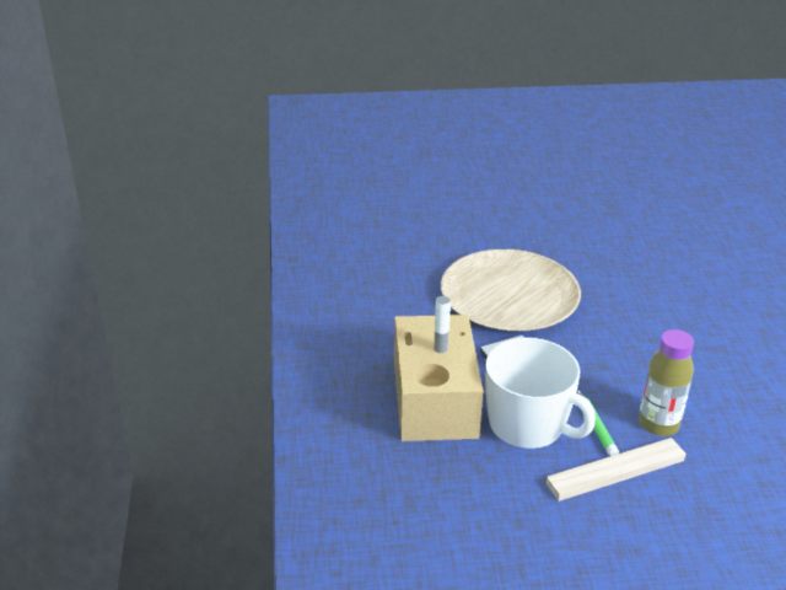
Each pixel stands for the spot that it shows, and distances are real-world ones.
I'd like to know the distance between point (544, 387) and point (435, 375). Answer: Around 12.1 cm
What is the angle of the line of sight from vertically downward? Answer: Around 54 deg
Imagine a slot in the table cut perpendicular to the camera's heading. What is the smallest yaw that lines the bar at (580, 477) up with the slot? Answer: Around 23 deg
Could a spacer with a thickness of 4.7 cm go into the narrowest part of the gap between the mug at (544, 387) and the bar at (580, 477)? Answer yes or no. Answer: No
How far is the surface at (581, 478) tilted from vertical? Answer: Around 89 deg
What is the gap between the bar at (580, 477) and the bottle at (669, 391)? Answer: Around 1.2 cm
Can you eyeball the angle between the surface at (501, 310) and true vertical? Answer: Around 90 deg
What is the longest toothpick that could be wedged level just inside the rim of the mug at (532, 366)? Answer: Around 8.9 cm
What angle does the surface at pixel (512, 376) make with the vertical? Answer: Around 8 deg
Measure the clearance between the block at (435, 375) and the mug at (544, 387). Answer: Around 0.6 cm
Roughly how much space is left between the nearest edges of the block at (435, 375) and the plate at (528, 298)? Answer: Around 5.4 cm
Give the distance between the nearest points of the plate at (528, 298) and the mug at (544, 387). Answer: Around 9.6 cm
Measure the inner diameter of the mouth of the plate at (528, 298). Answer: Around 16.1 cm
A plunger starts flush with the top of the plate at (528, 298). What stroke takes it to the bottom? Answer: Around 0.9 cm
